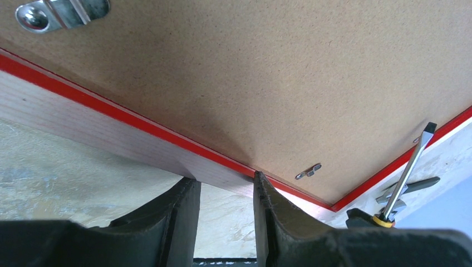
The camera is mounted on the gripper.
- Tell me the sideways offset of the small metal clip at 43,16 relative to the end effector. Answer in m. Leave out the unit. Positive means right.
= -0.048
